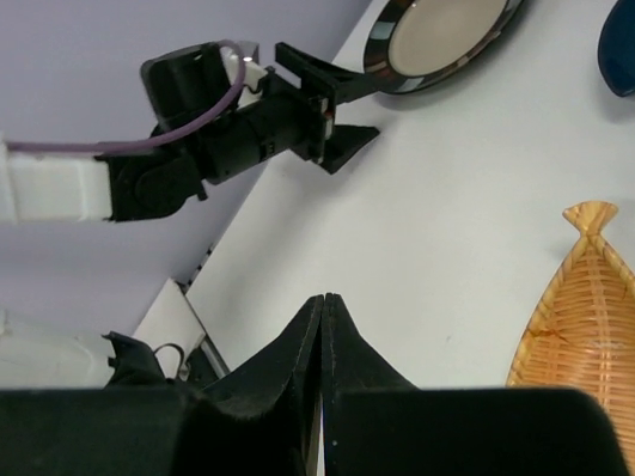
| estimated 3D distance, the point at column 105, row 358 to the point at column 37, row 214 | 6 inches |
| distance camera to the point at column 483, row 23 | 19 inches |
| the point at column 105, row 358 distance from lens | 18 inches |
| real distance the point at column 431, row 53 to the point at column 258, row 37 | 11 inches |
| farther one between the point at column 258, row 37 and the point at column 37, row 214 | the point at column 258, row 37 |
